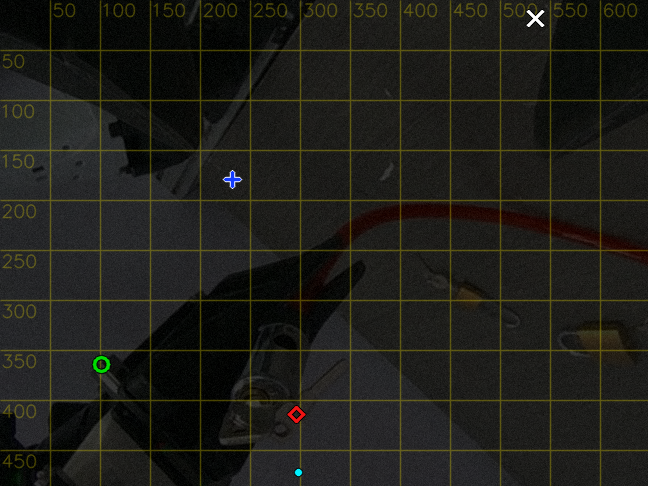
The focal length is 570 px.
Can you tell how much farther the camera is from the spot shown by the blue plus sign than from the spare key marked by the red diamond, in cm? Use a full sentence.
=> In this image, the spot shown by the blue plus sign is behind the spare key marked by the red diamond by roughly 50.0 centimetres.
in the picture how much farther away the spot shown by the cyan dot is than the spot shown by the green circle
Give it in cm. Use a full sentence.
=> Compared with the spot shown by the green circle, the spot shown by the cyan dot is farther from the lens by 51.5 centimetres.
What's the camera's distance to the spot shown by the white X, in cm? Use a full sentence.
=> From where the picture was taken, the spot shown by the white X is about 36.7 centimetres away.
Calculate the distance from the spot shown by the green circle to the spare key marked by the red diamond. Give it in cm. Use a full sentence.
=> The 3D distance between the spot shown by the green circle and the spare key marked by the red diamond comes to 9.4 centimetres.
